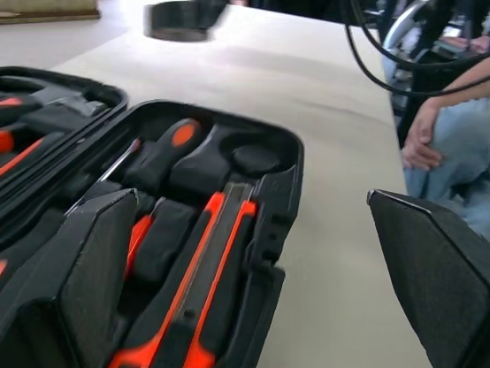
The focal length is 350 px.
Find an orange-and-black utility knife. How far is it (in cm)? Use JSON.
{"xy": [174, 341], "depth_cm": 14.3}
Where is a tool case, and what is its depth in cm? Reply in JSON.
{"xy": [111, 262], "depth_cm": 8.0}
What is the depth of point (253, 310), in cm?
15.5
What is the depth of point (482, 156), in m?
0.814
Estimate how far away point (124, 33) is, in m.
0.529
